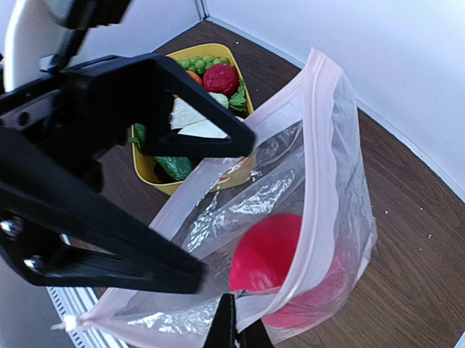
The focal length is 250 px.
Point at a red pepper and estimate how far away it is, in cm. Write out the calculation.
Position in the image: (221, 76)
Edge pixels: (204, 74), (238, 83)
Size in pixels = sqrt((238 - 204)**2 + (83 - 74)**2) = 35 px
Physical size ~ 6.6 cm
Depth = focal length * physical size / size in pixels = 250 * 6.6 / 35 = 47.1 cm
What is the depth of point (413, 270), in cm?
35.3
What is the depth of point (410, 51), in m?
0.331
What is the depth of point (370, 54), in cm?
41.0
